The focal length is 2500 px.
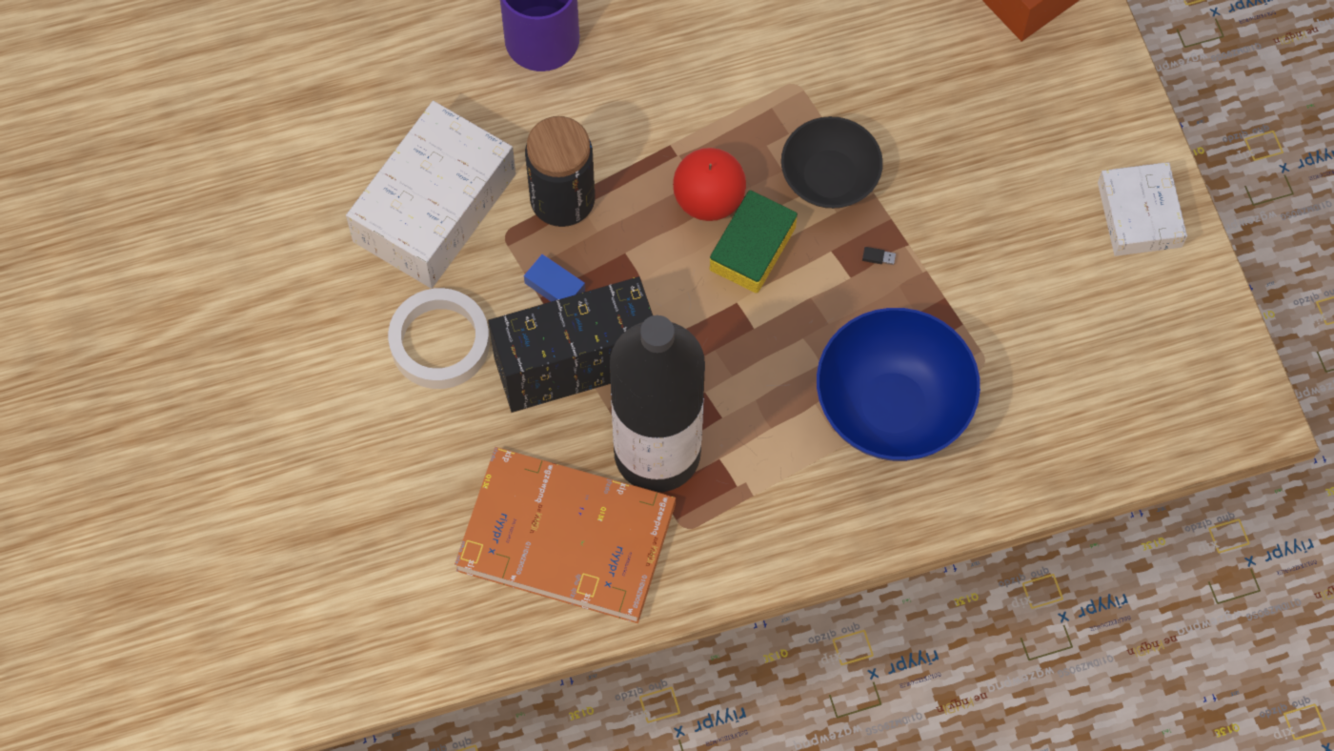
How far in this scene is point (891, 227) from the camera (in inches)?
102.67

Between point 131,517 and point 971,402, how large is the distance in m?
0.844

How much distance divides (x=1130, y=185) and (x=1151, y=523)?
2.958ft

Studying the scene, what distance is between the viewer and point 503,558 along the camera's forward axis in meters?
2.447

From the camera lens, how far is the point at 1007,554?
336.8cm

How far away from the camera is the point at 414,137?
101.25 inches

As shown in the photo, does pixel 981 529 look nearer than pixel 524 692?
Yes

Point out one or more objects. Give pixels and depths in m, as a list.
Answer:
- box [564, 342]: 2.449 m
- bottle [656, 404]: 2.279 m

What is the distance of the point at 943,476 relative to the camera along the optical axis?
2505 millimetres

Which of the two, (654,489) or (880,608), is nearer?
(654,489)

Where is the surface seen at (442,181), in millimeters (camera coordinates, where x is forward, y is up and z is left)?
(2553, 198, 230)

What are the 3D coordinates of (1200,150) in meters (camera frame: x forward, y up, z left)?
(3.597, 0.325, -0.769)

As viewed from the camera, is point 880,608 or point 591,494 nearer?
point 591,494

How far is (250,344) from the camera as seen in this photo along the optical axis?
8.386 feet

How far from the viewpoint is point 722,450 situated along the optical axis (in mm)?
2514

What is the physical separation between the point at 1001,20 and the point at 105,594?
112.0cm

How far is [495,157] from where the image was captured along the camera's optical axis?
256.3cm

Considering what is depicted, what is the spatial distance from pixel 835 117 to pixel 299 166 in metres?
0.566
